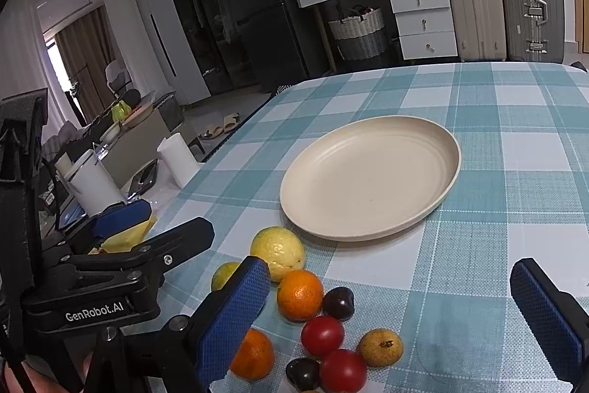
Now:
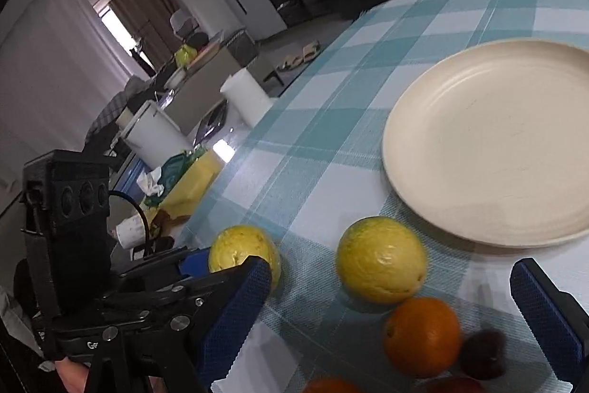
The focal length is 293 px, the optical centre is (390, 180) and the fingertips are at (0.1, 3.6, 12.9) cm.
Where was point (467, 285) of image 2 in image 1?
[332, 267]
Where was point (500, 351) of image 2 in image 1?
[348, 299]
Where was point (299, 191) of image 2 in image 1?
[224, 226]
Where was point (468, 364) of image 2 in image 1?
[328, 308]
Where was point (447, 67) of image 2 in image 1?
[327, 140]
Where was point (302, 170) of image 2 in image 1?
[226, 213]
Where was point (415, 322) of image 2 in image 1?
[294, 283]
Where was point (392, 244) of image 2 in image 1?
[282, 237]
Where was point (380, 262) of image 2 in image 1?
[275, 247]
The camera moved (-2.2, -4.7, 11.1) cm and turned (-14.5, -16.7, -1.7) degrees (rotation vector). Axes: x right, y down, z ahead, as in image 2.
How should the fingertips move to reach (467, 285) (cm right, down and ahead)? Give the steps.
In image 1: (332, 267)
Lens distortion: small
Corrected for the turn = (332, 267) rotated by (14.5, 16.7, 1.7) degrees = (418, 189)
Parallax in y = 189 - 285 = -96 px
Pixels from centre = 189 - 180 = 9 px
Depth = (focal length * move down - pixels from centre * move ahead) / parallax = (293 * (-4.7) - 9 * 11.1) / (-96) = (-1377.1 - 99.9) / (-96) = -1477 / (-96) = 15.4 cm
Right of the camera ~ 4.3 cm
Down from the camera ~ 5.9 cm
From the fingertips = (right, down, depth) - fingertips = (4.3, 5.9, 15.4) - (0.1, 3.6, 12.9) = (4.2, 2.3, 2.5) cm
Is that point where the fingertips would close? no
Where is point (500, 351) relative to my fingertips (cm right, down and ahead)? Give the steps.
In image 1: (348, 299)
Lens distortion: too large to triangulate
Depth ~ 11.2 cm
Right of the camera ~ 5.1 cm
Down from the camera ~ 7.9 cm
From the fingertips = (right, down, depth) - fingertips = (5.1, 7.9, 11.2) - (0.1, 3.6, 12.9) = (5.0, 4.3, -1.7) cm
Is that point where the fingertips would close? no
